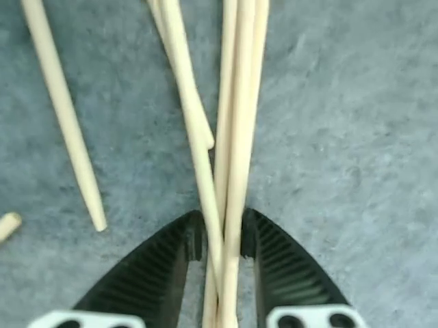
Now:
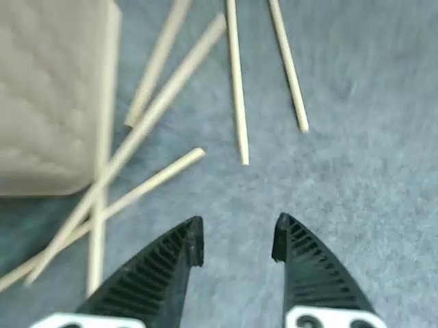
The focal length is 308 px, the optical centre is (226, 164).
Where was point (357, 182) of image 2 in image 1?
[308, 218]
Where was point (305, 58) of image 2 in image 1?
out of view
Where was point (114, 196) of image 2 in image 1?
out of view
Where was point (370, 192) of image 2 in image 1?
[331, 227]
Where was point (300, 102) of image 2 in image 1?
[192, 93]
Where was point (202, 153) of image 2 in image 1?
[22, 218]
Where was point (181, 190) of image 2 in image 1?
[5, 280]
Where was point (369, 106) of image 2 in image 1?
[331, 75]
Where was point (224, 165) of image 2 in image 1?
[70, 228]
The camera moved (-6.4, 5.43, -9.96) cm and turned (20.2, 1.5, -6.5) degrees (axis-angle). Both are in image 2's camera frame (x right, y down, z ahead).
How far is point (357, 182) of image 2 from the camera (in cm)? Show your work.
Match in image 1: (308, 218)
Lens distortion: small
Without the rotation = (308, 218) rotated by (-20.2, -1.5, 6.5) degrees = (296, 352)
Shift in y = 352 - 182 = 170 px
Pixels from centre = 352 - 164 = 188 px
Depth = (focal length × move down - pixels from centre × move ahead) / shift = (308 × 5.43 - 188 × (-9.96)) / 170 = (1672.44 - (-1872.48)) / 170 = 3544.92 / 170 = 20.9 cm
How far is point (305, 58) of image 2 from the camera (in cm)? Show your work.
Match in image 1: out of view, so can't triangulate
Depth by eye ≈ 21.9 cm
